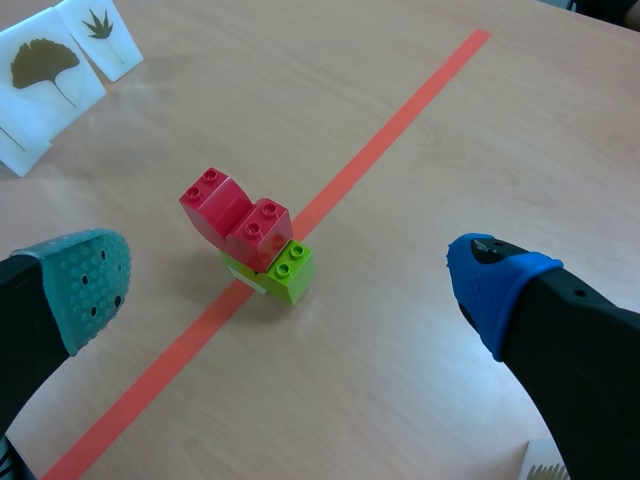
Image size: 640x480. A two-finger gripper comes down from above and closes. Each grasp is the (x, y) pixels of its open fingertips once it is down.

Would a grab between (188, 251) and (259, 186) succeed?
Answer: Yes

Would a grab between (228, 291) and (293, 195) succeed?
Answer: Yes

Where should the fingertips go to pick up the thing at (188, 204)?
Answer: [[214, 272], [276, 193]]

